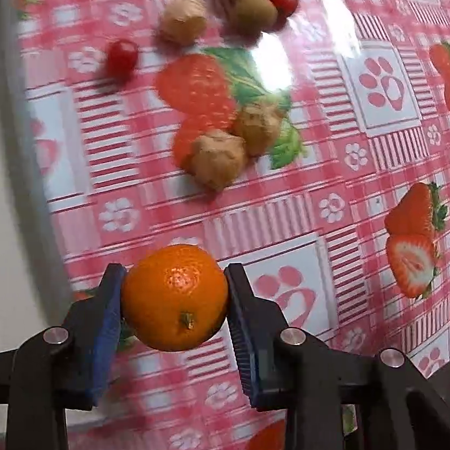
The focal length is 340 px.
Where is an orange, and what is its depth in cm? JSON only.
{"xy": [176, 291], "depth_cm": 9.9}
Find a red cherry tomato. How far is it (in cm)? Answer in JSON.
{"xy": [122, 55], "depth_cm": 16.2}
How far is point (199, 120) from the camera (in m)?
0.18
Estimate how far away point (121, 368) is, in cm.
15.9
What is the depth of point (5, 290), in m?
0.15
